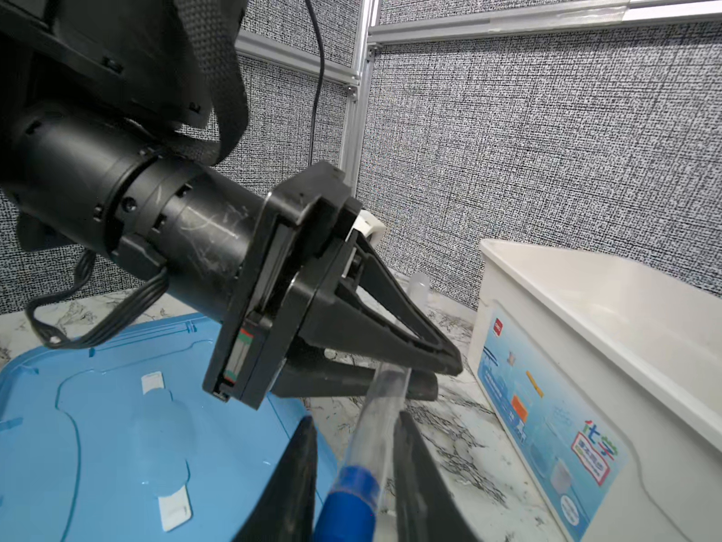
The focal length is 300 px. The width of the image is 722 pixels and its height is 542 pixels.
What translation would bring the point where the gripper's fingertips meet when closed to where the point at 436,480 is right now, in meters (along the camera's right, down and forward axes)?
(0.021, -0.004, -0.026)

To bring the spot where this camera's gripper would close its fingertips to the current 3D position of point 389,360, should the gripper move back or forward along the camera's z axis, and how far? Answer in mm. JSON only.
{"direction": "forward", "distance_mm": 30}

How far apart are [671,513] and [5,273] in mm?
732

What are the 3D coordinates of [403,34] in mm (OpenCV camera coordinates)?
(89, -467, 626)

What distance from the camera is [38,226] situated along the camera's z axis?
0.416ft

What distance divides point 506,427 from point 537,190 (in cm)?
39.5

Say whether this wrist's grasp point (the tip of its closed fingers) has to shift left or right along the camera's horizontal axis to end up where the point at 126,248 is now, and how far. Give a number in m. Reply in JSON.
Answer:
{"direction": "left", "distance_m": 0.084}

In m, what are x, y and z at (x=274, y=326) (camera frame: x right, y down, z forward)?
(-0.033, 0.019, 0.112)

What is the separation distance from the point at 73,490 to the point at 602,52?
0.777 meters

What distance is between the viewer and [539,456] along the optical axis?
0.966 feet

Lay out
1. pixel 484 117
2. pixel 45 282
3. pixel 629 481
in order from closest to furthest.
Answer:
pixel 629 481 → pixel 45 282 → pixel 484 117

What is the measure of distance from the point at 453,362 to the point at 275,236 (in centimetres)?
9.6

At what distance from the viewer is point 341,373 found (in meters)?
0.133

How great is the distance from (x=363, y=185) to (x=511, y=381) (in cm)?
60.5

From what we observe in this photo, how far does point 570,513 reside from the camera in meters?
0.259

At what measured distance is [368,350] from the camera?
12.1cm

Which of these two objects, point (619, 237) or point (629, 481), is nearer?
point (629, 481)

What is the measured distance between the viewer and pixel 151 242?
0.115m

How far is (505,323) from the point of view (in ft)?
1.167

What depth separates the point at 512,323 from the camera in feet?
1.118

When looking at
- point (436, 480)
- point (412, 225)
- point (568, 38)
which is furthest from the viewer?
point (412, 225)

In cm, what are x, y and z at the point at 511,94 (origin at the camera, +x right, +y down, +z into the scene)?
(27.0, -29.8, 54.7)

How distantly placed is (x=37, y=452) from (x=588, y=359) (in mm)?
450

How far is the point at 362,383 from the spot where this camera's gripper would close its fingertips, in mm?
40

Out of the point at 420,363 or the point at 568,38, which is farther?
the point at 568,38

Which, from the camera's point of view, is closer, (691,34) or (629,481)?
(629,481)

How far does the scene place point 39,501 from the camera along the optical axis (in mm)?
219
